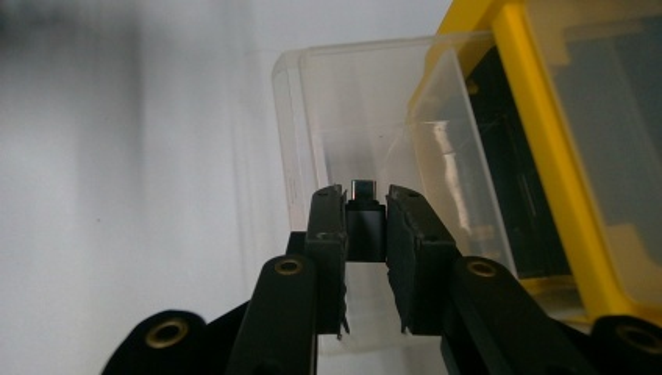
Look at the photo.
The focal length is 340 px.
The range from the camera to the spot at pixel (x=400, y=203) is 9.1 cm.
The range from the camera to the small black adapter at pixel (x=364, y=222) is 9.5 cm.
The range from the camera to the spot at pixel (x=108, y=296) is 20.6 cm.
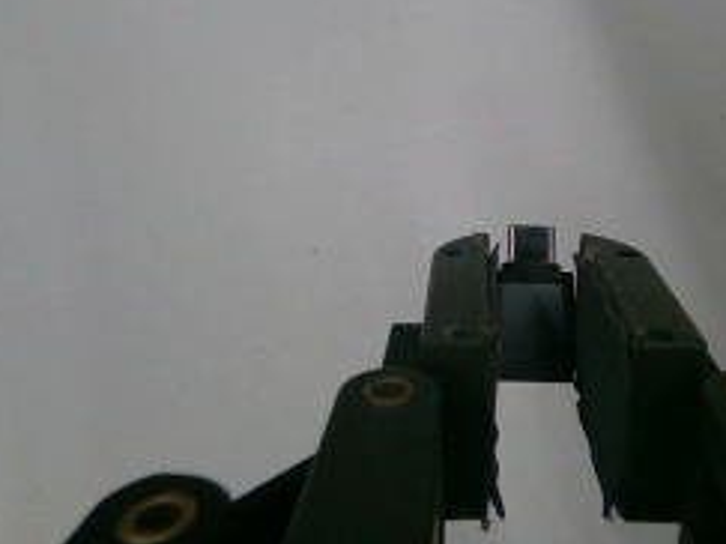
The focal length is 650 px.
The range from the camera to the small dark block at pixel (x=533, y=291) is 8.8 cm.
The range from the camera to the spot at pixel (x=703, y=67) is 17.4 cm.
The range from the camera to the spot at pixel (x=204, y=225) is 18.9 cm.
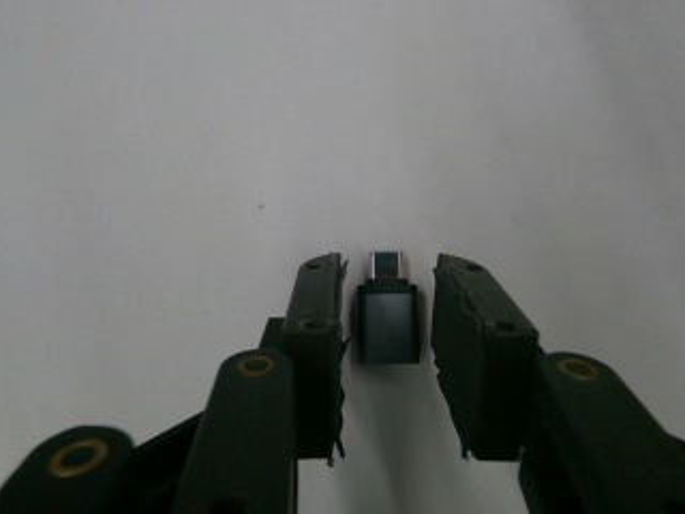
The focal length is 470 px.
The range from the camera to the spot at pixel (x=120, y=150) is 12.4 cm.
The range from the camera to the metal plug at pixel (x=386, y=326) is 10.9 cm.
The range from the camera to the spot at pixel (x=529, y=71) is 12.3 cm.
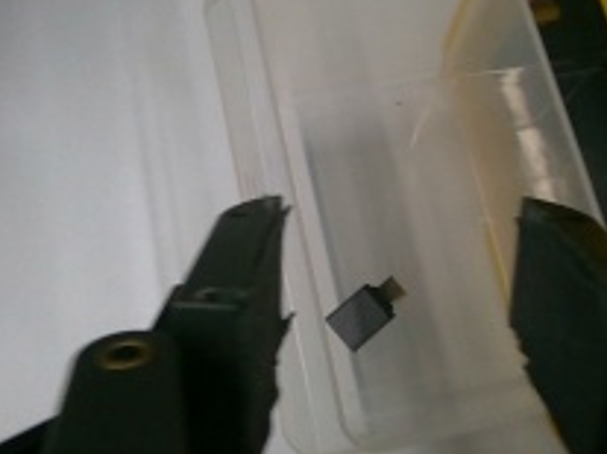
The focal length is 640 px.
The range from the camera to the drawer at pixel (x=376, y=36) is 19.4 cm.
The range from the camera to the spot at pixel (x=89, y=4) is 27.0 cm.
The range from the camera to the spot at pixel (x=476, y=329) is 23.8 cm.
